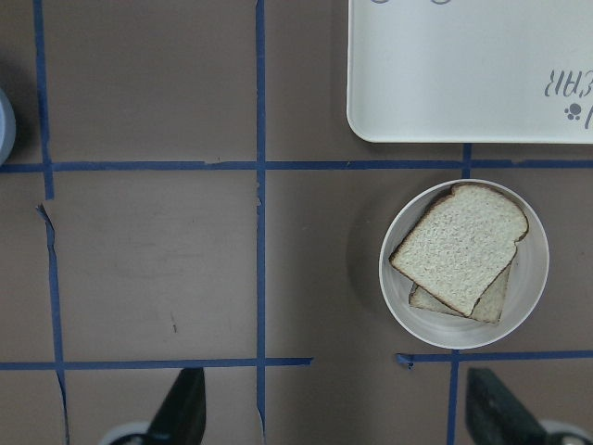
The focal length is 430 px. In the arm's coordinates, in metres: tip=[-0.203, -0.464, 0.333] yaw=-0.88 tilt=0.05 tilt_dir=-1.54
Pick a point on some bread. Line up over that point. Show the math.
Bread: at (460, 245)
Where the gripper would land: (297, 233)
Error right in the image ≈ 0.179 m
Error up in the image ≈ -0.011 m
Image right, in the arm's axes = (cos(yaw), sin(yaw)) = (cos(-0.88), sin(-0.88)) = (0.637, -0.771)
Image up, in the arm's axes = (-sin(yaw), cos(yaw)) = (0.771, 0.637)
Move = error right × image right + error up × image up = 0.179 × (0.637, -0.771) + (-0.011) × (0.771, 0.637) = (0.106, -0.145) m
Goal = tip + move = (-0.203, -0.464) + (0.106, -0.145) = (-0.097, -0.609) m
Distance to move = √(0.106² + (-0.145)²) = 0.180 m
Lined up before moving (within 0.02 m)? 0.180 ≥ 0.02, so no
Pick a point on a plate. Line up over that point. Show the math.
Plate: at (439, 329)
Where the gripper would land: (297, 233)
Error right in the image ≈ 0.166 m
Error up in the image ≈ -0.114 m
Image right, in the arm's axes = (cos(yaw), sin(yaw)) = (cos(-0.88), sin(-0.88)) = (0.637, -0.771)
Image up, in the arm's axes = (-sin(yaw), cos(yaw)) = (0.771, 0.637)
Move = error right × image right + error up × image up = 0.166 × (0.637, -0.771) + (-0.114) × (0.771, 0.637) = (0.018, -0.201) m
Goal = tip + move = (-0.203, -0.464) + (0.018, -0.201) = (-0.185, -0.665) m
Distance to move = √(0.018² + (-0.201)²) = 0.202 m
Lined up before moving (within 0.02 m)? 0.202 ≥ 0.02, so no
